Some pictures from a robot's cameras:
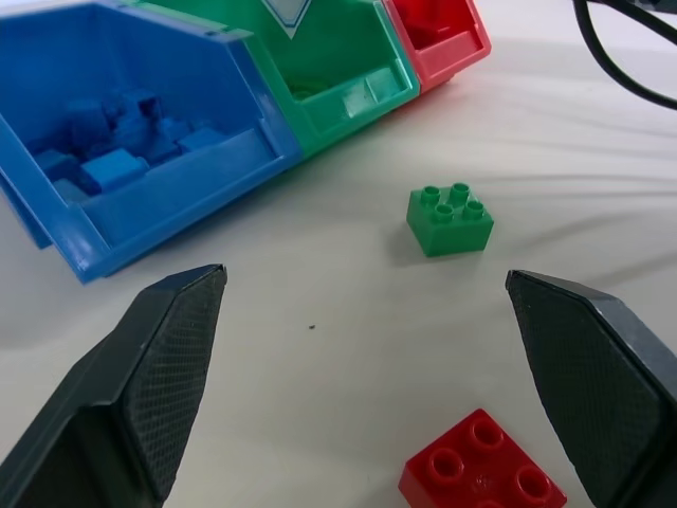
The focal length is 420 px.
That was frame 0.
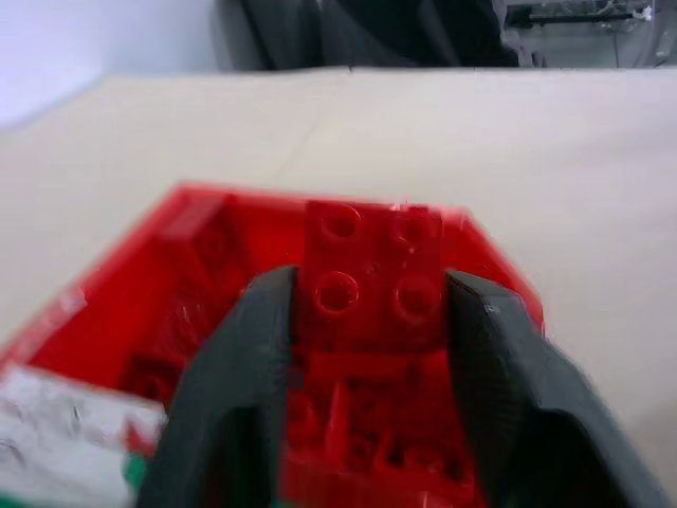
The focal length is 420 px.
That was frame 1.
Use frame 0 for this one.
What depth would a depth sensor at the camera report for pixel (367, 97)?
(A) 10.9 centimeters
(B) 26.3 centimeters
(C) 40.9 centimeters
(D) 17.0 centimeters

B

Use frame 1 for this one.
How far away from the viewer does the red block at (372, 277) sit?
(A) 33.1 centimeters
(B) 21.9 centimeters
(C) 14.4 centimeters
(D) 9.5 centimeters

D

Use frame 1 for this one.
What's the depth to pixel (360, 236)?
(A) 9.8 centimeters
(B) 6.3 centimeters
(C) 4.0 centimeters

A

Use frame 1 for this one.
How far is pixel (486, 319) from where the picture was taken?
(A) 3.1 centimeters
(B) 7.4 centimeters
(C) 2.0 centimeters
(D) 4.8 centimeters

B

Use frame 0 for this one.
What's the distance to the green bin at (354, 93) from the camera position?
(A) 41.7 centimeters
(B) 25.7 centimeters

B

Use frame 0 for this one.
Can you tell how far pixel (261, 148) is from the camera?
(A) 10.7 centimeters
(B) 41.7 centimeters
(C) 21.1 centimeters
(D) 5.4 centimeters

C

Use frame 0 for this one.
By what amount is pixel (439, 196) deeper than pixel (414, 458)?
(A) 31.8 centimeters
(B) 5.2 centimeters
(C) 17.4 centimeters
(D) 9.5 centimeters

D

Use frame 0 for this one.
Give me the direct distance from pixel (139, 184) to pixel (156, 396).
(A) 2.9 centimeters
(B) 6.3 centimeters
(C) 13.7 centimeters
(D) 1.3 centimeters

C

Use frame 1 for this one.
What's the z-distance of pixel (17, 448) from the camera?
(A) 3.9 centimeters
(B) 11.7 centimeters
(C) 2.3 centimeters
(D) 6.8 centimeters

B

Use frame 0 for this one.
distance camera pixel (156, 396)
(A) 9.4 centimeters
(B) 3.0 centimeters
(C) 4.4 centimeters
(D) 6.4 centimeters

D

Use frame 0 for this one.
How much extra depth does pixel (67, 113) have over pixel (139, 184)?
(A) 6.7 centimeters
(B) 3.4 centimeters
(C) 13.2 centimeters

A

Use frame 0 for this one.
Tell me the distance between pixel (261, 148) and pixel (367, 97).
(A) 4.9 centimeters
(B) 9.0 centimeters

B

